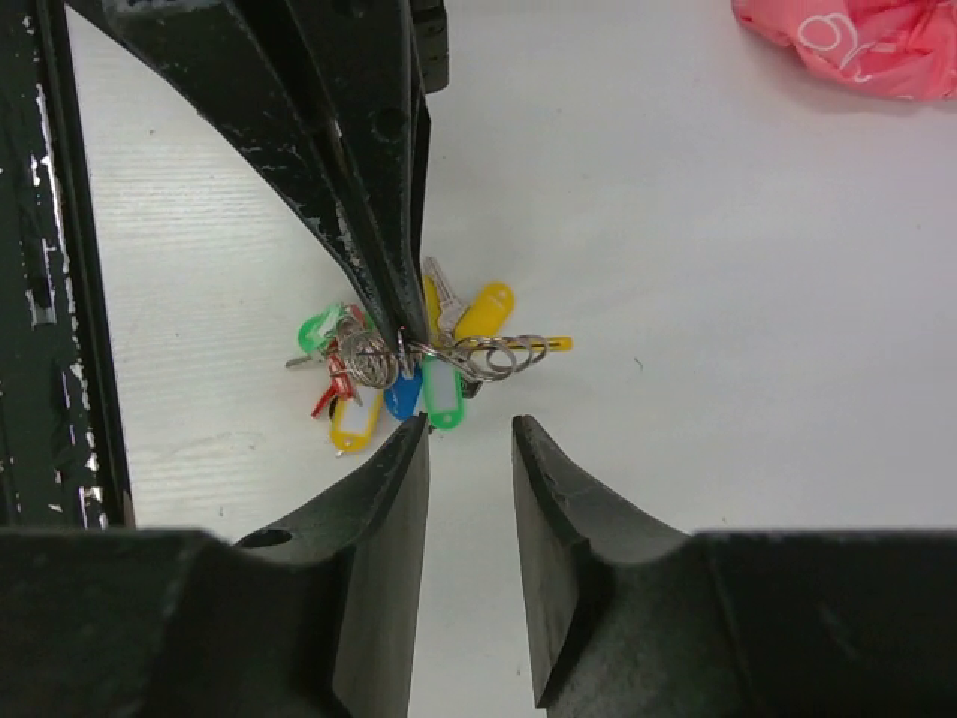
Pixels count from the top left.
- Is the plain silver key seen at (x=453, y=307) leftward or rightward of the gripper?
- Left.
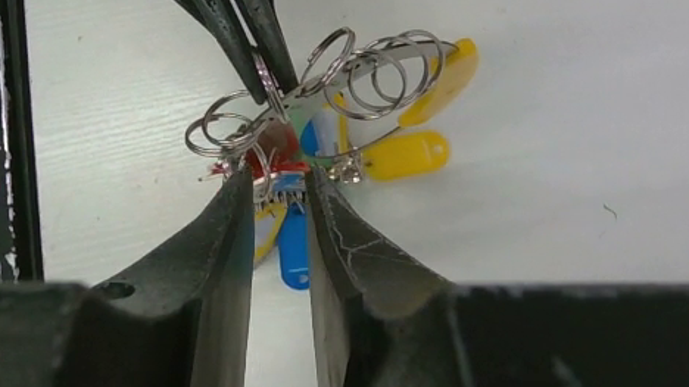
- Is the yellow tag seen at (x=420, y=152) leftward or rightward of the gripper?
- Right.
